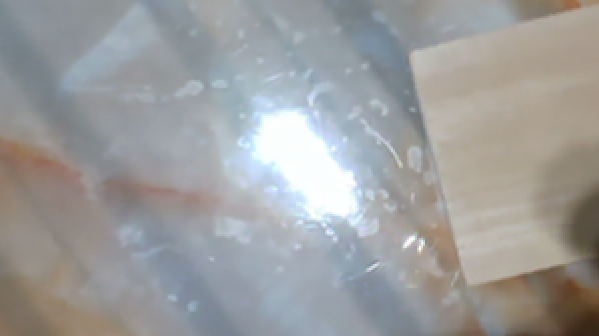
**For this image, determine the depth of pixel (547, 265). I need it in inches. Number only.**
8.3

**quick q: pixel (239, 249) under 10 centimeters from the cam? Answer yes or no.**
no

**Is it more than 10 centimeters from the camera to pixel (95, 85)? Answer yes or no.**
yes

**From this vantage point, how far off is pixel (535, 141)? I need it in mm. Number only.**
211

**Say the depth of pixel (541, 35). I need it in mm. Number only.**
211

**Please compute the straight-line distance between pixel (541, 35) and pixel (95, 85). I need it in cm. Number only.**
14.2

